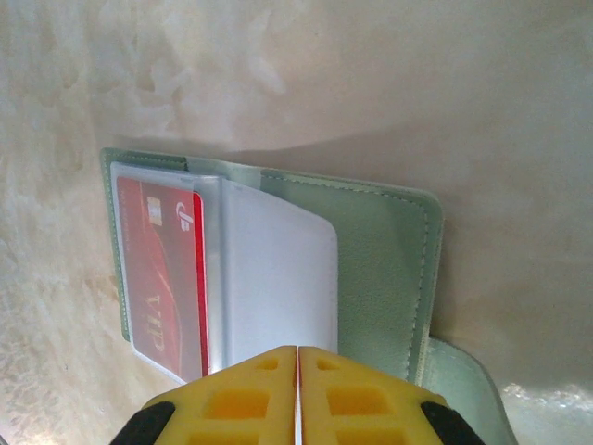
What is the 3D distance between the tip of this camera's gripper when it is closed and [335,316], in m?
0.019

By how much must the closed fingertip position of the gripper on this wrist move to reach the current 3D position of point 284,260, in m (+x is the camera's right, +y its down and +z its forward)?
(-0.004, -0.025, 0.020)

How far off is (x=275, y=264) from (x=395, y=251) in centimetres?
3.9

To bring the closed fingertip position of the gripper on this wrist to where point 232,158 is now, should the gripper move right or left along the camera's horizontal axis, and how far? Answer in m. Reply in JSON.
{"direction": "left", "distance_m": 0.024}

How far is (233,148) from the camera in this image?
132mm

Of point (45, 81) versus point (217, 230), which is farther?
point (45, 81)

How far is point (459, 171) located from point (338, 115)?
37 mm

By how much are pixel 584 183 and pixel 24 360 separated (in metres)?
0.474

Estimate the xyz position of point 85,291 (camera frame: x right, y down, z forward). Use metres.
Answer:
(-0.140, 0.043, 0.239)

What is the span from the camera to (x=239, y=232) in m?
0.124

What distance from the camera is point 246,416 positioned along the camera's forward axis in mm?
71

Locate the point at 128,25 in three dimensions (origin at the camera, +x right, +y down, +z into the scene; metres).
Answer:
(-0.073, -0.087, 0.155)

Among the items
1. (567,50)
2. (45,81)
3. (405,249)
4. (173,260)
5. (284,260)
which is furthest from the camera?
(45,81)

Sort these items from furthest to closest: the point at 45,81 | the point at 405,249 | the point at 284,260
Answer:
the point at 45,81
the point at 284,260
the point at 405,249

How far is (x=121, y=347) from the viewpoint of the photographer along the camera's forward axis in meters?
0.223

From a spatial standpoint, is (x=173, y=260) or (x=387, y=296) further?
(x=173, y=260)

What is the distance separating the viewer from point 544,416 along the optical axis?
0.286 feet

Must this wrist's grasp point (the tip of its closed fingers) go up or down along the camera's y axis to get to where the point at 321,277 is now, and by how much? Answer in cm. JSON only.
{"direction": "up", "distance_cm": 2.0}

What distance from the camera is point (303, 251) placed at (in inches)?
4.26

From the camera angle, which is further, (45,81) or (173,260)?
(45,81)

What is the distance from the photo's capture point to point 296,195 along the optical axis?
0.357ft

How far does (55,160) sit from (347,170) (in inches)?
8.25

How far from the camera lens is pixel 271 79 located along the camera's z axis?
0.380 feet

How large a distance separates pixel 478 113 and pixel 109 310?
22.3 cm

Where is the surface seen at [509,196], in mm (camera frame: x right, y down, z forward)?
(48, -7, 83)

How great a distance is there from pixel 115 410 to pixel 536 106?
0.955 feet

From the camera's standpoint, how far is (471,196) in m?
0.087
